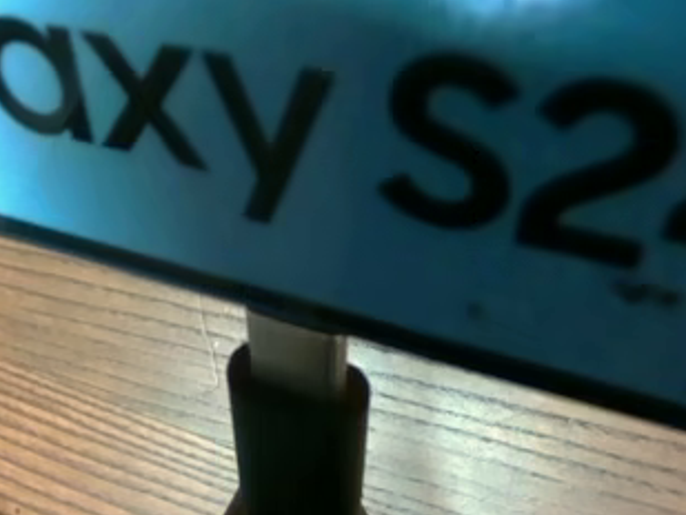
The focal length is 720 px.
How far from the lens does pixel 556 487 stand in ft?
0.765

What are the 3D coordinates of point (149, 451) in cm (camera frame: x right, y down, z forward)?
(-7.2, 7.3, 26.7)

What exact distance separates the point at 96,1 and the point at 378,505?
23.8cm

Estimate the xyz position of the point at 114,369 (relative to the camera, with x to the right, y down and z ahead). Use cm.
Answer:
(-8.3, 4.1, 25.8)

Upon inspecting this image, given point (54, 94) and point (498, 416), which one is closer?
point (54, 94)

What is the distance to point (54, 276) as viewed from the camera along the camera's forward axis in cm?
25.2

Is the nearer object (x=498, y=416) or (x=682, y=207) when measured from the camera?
(x=682, y=207)

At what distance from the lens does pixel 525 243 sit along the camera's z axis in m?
0.034

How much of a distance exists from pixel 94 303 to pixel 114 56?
0.229 meters

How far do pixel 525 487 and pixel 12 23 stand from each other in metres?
0.229

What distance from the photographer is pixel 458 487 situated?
9.50 inches

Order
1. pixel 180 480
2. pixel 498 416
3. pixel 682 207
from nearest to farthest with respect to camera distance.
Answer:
pixel 682 207 < pixel 498 416 < pixel 180 480

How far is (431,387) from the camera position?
9.12 inches

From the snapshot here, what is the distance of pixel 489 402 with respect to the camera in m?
0.229

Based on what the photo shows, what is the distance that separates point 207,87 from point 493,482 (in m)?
0.225

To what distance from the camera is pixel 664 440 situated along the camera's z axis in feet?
0.722

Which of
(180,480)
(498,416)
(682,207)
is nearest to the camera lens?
(682,207)

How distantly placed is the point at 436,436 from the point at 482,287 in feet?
0.688

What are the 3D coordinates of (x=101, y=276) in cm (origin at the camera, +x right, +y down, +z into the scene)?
(-8.4, 0.7, 24.7)

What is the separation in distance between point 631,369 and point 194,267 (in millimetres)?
25

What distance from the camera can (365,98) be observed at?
3.4cm

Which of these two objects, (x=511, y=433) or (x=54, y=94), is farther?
(x=511, y=433)

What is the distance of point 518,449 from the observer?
232mm
